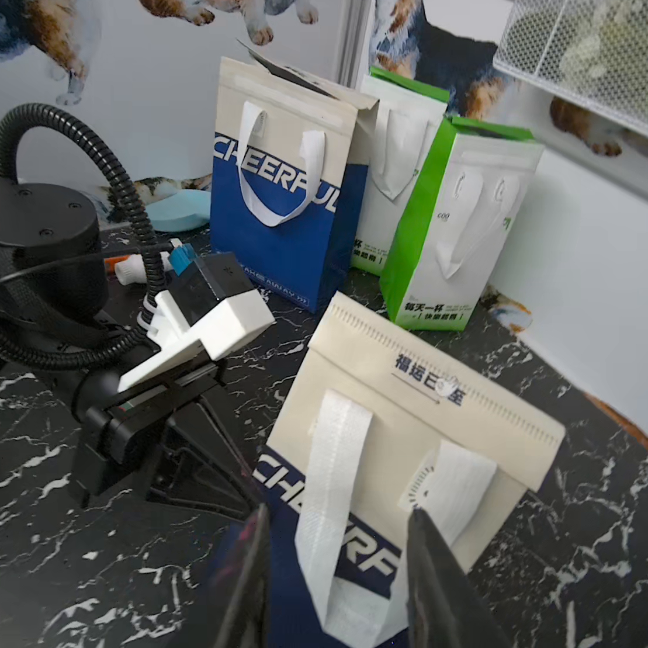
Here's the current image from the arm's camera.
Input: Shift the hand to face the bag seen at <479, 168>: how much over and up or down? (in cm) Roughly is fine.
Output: right 15; up 2
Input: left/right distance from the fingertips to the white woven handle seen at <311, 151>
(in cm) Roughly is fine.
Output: left 4
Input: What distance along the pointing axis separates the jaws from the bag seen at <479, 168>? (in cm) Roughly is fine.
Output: 40
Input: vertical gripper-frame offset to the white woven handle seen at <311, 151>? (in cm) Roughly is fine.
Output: up 4
